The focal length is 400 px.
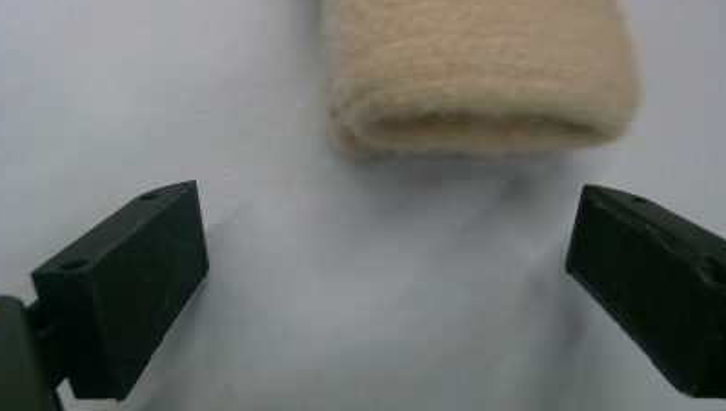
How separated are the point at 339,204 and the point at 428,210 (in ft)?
0.08

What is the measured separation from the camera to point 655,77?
0.14 meters

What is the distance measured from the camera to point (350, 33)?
8.7 cm

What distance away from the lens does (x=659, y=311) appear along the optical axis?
66mm

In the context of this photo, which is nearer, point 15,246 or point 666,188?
point 15,246

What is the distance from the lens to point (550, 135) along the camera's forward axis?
99 millimetres

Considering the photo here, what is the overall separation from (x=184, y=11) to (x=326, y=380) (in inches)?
4.96

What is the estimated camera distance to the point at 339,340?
0.10m

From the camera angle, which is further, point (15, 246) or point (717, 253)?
point (15, 246)

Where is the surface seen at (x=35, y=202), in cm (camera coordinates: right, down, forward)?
(-8.8, -0.1, 10.5)

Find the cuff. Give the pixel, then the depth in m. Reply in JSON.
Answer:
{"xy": [479, 71], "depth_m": 0.079}

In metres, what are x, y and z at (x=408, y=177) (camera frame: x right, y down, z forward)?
(0.013, -0.008, 0.116)

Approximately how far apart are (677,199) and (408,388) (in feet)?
0.33

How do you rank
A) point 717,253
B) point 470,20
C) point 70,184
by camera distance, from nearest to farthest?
point 717,253 < point 470,20 < point 70,184

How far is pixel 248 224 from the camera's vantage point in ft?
0.35

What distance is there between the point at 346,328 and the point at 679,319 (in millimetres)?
67

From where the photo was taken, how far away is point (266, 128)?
0.12m

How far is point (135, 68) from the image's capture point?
4.85 inches
